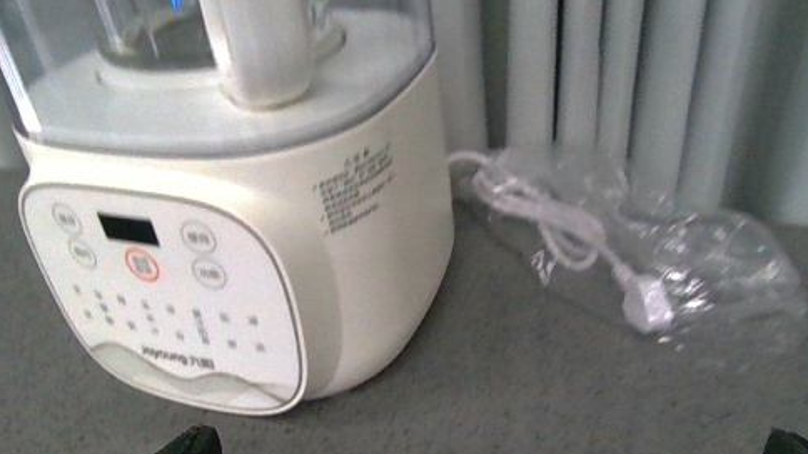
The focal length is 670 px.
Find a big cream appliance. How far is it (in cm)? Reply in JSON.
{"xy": [214, 54], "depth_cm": 28.2}
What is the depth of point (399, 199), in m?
0.325
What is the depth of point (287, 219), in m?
0.282
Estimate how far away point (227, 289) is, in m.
0.299
